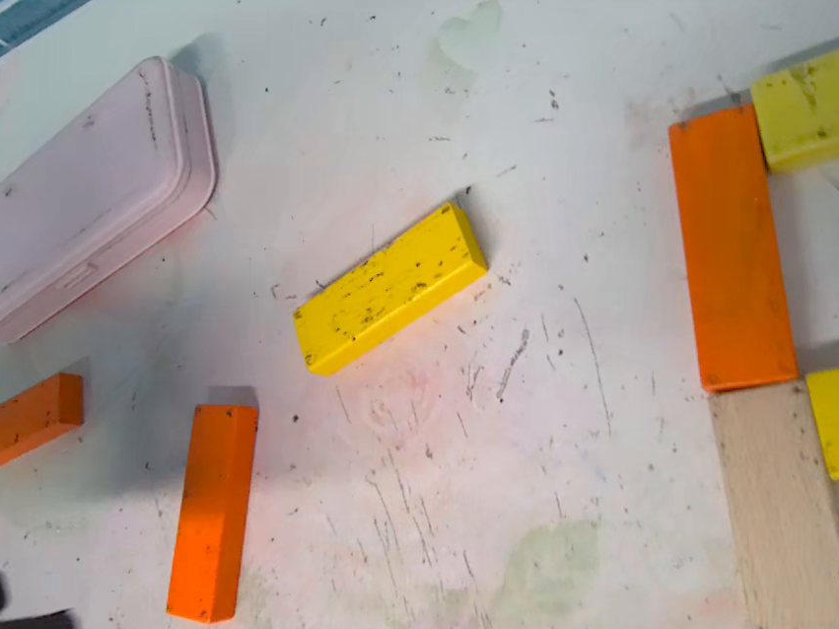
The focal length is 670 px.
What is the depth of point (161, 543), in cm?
33.7
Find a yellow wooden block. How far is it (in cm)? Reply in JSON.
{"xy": [431, 261], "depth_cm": 27.7}
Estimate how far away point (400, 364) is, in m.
0.29
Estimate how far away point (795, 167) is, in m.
0.23
